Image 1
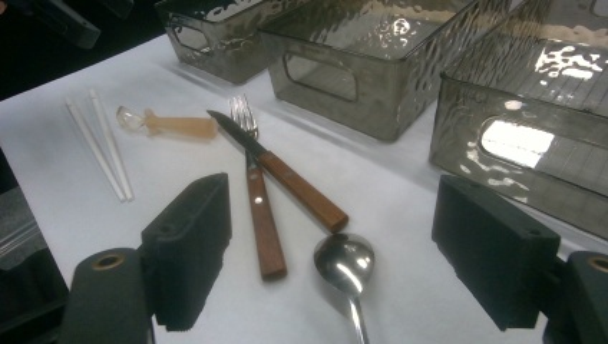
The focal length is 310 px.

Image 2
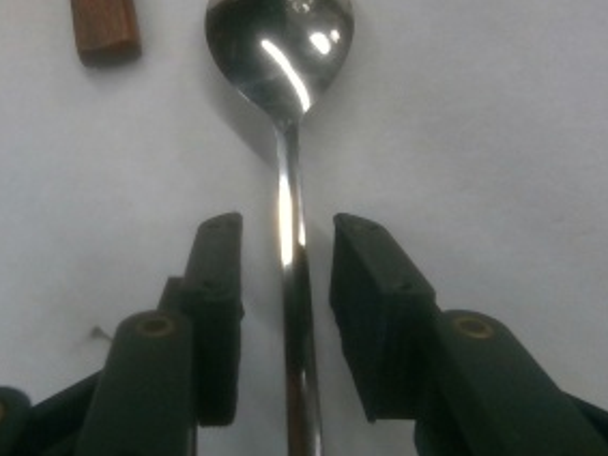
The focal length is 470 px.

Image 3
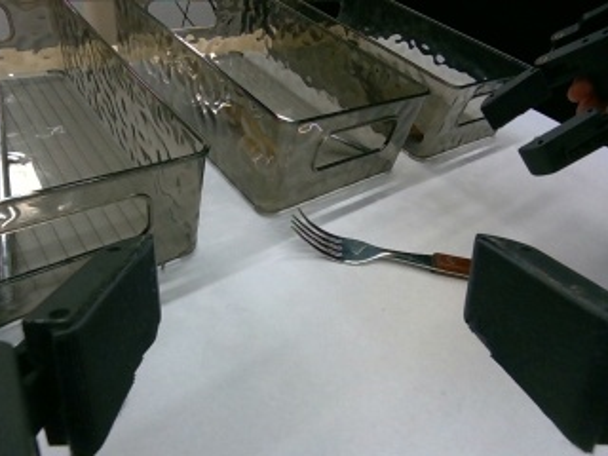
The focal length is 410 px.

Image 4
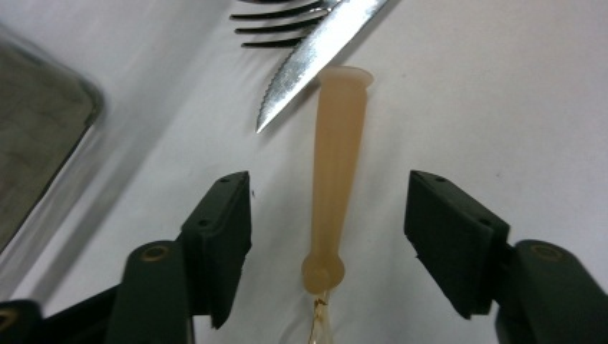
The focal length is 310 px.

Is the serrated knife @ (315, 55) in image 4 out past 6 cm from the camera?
yes
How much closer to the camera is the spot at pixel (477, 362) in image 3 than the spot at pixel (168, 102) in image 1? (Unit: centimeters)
13 cm
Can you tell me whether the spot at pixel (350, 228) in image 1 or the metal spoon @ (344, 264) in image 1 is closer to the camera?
the metal spoon @ (344, 264) in image 1
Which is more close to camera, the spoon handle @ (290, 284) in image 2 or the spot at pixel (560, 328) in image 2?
the spoon handle @ (290, 284) in image 2
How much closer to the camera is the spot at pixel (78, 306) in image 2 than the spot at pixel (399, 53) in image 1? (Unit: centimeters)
26 cm
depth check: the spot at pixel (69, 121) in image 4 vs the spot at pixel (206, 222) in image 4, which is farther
the spot at pixel (69, 121) in image 4
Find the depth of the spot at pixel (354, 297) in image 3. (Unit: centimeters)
26 cm
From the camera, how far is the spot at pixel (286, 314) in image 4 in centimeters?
13 cm
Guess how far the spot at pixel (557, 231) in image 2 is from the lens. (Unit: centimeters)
12 cm
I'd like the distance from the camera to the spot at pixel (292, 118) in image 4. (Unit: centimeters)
13 cm
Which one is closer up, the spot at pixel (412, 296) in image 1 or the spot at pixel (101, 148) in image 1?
the spot at pixel (412, 296) in image 1
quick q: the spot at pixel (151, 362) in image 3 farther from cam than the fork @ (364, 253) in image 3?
no
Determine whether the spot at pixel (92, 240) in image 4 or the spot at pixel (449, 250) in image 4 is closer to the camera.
the spot at pixel (449, 250) in image 4
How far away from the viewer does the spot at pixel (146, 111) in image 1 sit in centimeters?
33 cm
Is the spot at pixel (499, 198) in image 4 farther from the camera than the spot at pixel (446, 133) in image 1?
no
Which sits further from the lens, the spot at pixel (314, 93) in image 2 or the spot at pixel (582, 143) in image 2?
the spot at pixel (582, 143) in image 2
